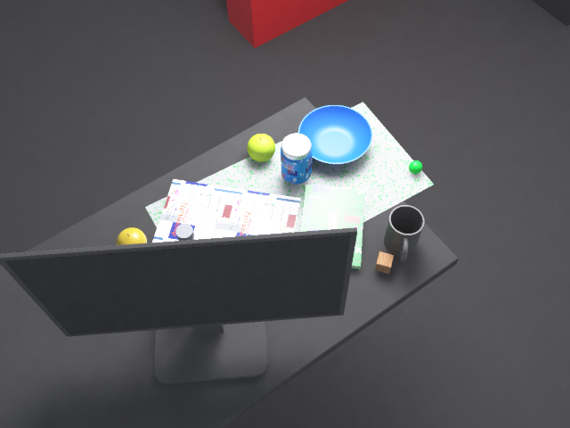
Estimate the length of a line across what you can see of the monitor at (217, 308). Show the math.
Physical span ≈ 51.6 cm
Edges: (52, 321), (346, 299)
Span in pixels = √((346 - 52)² + (321 - 299)²) = 295 px
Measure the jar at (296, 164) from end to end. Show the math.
Physical span ≈ 11.5 cm
Edges: (296, 133), (296, 183)
Span in pixels = 183 - 133 = 50 px
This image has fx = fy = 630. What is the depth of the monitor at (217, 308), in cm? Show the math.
Distance = focal length × physical span / span in pixels = 630 × 51.6 / 295 = 110.2 cm
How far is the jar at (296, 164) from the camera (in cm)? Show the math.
Distance = focal length × physical span / span in pixels = 630 × 11.5 / 50 = 144.9 cm
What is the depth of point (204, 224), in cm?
137.9
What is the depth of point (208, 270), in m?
0.98
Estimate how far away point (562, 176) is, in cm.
240.0
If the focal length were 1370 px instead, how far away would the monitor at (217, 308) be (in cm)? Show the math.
Distance = focal length × physical span / span in pixels = 1370 × 51.6 / 295 = 239.6 cm
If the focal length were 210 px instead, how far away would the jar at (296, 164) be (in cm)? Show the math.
Distance = focal length × physical span / span in pixels = 210 × 11.5 / 50 = 48.3 cm
